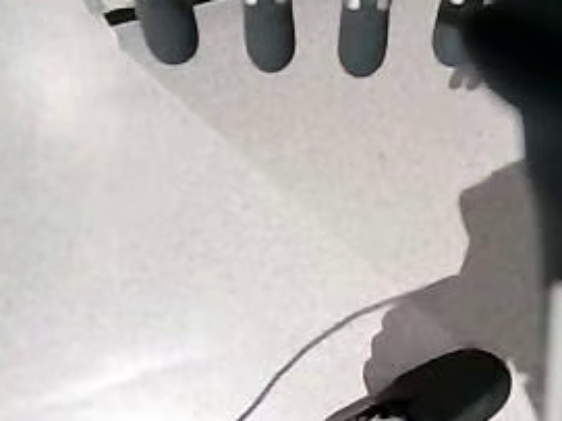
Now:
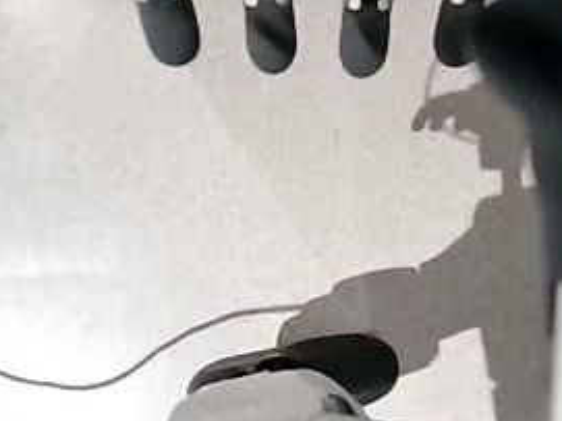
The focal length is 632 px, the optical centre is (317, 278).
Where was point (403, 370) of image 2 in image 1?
[517, 376]
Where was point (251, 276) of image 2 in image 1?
[337, 322]
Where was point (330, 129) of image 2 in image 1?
[374, 155]
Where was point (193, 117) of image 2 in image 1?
[240, 183]
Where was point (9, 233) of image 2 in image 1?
[102, 343]
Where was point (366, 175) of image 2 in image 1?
[422, 190]
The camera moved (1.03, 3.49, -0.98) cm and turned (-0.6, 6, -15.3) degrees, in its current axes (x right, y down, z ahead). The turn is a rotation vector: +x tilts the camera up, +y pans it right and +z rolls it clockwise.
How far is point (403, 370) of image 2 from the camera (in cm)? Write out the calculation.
Match in image 1: (517, 376)
Lens distortion: small
Without the rotation = (517, 376) rotated by (0.6, -6, 15.3) degrees = (416, 406)
Parallax in y = 406 - 370 = 36 px
Pixels from centre = 406 - 278 = 128 px
Depth = (focal length * move down - pixels from centre * move ahead) / parallax = (632 * 3.49 - 128 * (-0.98)) / 36 = (2205.68 - (-125.44)) / 36 = 2331.12 / 36 = 64.8 cm
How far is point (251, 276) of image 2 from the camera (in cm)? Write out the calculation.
Match in image 1: (337, 322)
Lens distortion: small
Without the rotation = (337, 322) rotated by (0.6, -6, 15.3) degrees = (260, 310)
Parallax in y = 310 - 276 = 34 px
Pixels from centre = 310 - 278 = 32 px
Depth = (focal length * move down - pixels from centre * move ahead) / parallax = (632 * 3.49 - 32 * (-0.98)) / 34 = (2205.68 - (-31.36)) / 34 = 2237.04 / 34 = 65.8 cm
